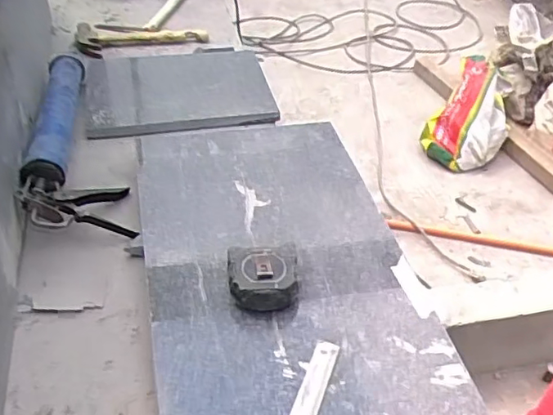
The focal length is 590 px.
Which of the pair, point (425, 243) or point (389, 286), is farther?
point (425, 243)

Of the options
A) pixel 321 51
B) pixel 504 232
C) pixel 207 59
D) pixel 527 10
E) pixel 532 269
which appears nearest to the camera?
pixel 207 59

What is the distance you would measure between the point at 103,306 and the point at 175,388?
181mm

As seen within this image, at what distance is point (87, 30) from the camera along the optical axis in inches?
51.11

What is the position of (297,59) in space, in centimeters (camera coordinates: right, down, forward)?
(9.6, -68.6, 273.5)

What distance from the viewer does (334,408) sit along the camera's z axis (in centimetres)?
59.9

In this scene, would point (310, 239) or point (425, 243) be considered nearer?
point (310, 239)

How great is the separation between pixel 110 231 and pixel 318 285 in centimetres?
31.1

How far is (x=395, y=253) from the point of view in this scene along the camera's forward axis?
768mm

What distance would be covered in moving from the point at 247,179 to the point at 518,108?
5.315 ft

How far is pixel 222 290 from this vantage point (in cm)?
71.8

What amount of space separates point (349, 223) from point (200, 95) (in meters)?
0.456

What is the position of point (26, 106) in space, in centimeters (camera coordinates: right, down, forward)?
(-38.1, -15.4, 90.2)

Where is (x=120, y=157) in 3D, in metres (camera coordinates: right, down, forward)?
(-0.254, -0.082, 0.964)

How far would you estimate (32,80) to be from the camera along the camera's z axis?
957 millimetres

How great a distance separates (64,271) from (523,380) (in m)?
1.081

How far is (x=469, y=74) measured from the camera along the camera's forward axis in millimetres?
2052

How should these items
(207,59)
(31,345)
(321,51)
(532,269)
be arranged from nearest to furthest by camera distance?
(31,345) < (207,59) < (532,269) < (321,51)

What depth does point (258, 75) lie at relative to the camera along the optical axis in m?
1.146

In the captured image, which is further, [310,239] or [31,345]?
[310,239]

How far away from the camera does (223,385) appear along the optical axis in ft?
2.034

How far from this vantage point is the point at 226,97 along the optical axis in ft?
3.577

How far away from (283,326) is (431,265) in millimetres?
1056
